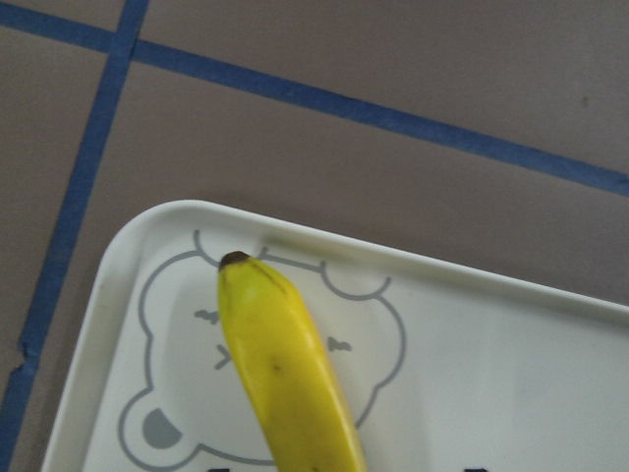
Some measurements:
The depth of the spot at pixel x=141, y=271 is 8.0 in.
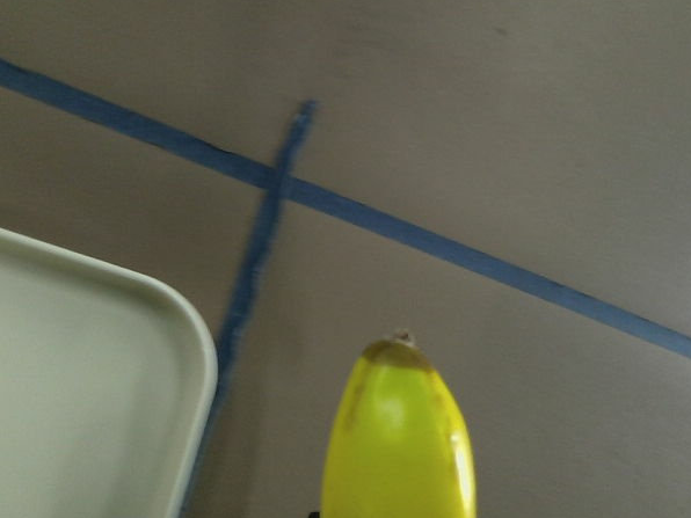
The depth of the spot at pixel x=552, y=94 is 10.3 in.
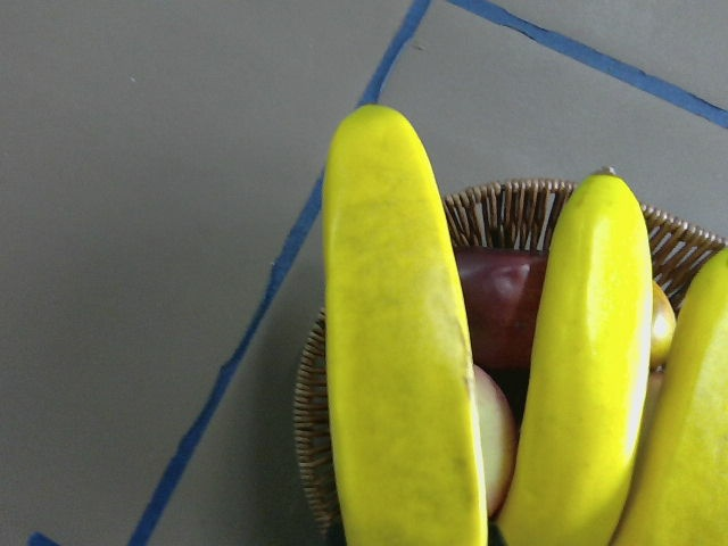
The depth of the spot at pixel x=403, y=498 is 4.6 in.
